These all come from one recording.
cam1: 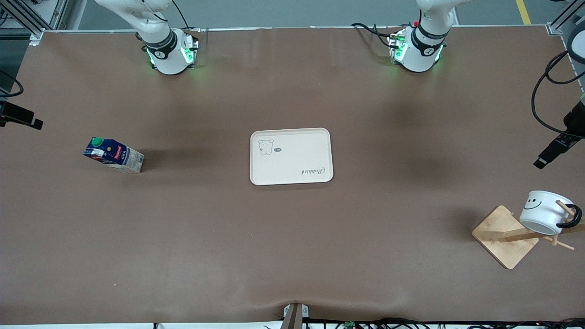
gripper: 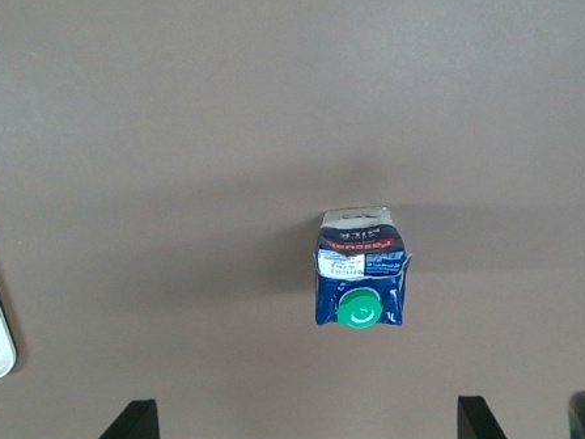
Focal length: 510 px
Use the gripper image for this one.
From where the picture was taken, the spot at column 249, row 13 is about 55 centimeters away.
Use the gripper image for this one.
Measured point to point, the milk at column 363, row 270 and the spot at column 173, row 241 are 31 centimeters apart.
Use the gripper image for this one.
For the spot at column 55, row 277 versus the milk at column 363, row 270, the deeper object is the spot at column 55, row 277.
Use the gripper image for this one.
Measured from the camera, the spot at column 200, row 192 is 60 centimeters away.
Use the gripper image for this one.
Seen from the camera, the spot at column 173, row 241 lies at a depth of 62 centimeters.
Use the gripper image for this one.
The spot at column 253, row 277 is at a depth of 62 centimeters.
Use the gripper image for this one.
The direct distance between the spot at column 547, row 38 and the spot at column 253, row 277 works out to 42 centimeters.
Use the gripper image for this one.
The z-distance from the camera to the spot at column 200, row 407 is 67 centimeters.
